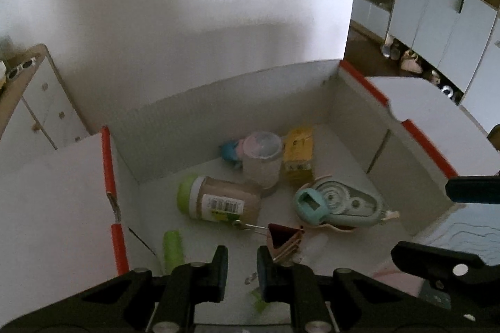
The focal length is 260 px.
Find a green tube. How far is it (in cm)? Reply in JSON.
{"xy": [172, 249], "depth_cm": 24.5}
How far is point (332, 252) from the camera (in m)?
0.243
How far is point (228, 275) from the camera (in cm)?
23.7
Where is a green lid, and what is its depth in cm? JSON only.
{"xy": [184, 189], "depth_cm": 24.4}
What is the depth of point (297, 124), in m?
0.322
